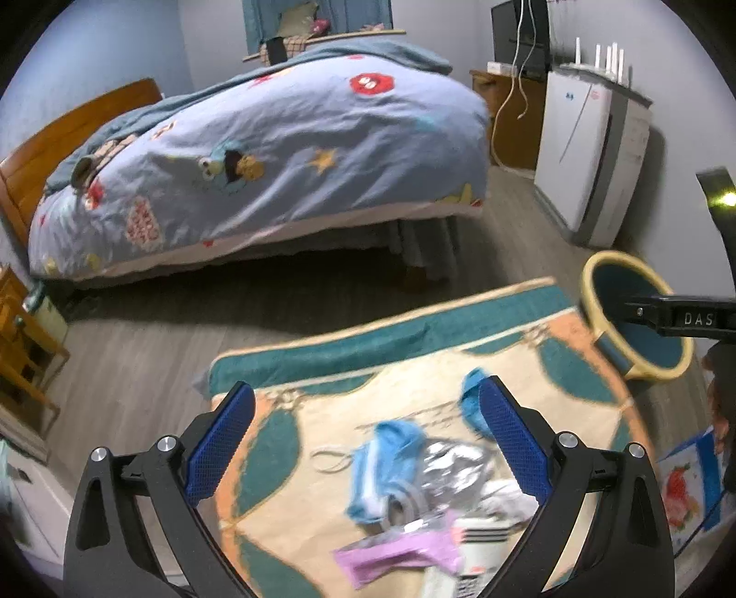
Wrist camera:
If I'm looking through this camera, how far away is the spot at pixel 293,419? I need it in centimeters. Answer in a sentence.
The range from the camera to the spot at pixel 293,419 is 29.0 cm.

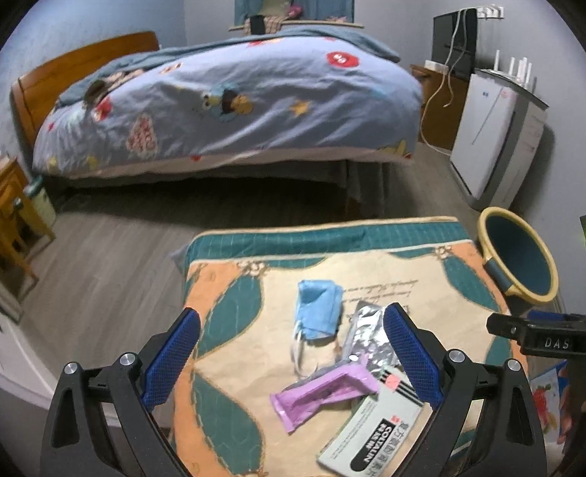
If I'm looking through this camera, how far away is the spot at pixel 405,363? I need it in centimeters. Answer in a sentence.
The range from the camera to the spot at pixel 405,363 is 8.0 cm.

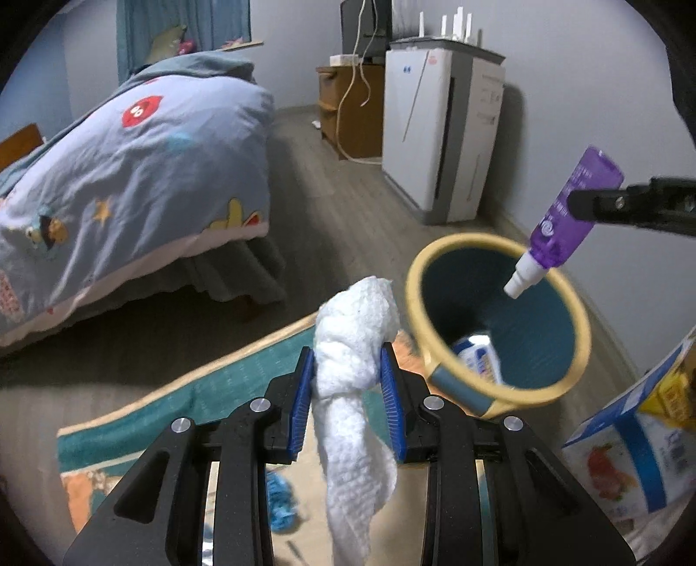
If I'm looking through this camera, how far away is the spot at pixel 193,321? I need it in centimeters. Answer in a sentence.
The range from the camera to the spot at pixel 193,321 is 57.7 cm.

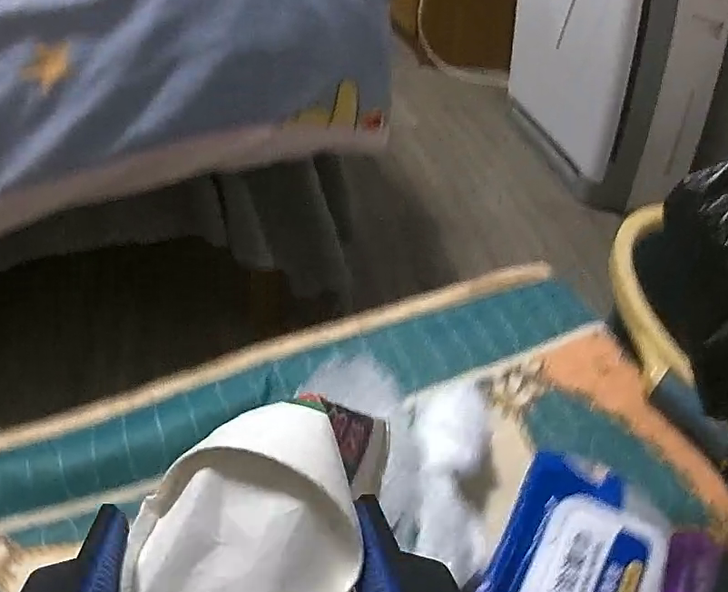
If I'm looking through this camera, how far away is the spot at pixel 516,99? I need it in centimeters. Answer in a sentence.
The range from the camera to the spot at pixel 516,99 is 113.5 cm.

